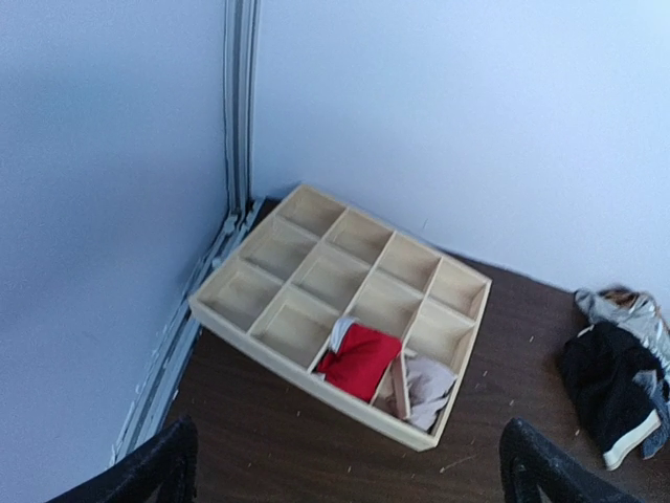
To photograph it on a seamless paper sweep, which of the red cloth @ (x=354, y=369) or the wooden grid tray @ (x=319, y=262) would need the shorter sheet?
the red cloth

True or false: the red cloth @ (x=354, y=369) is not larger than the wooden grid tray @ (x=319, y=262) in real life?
true

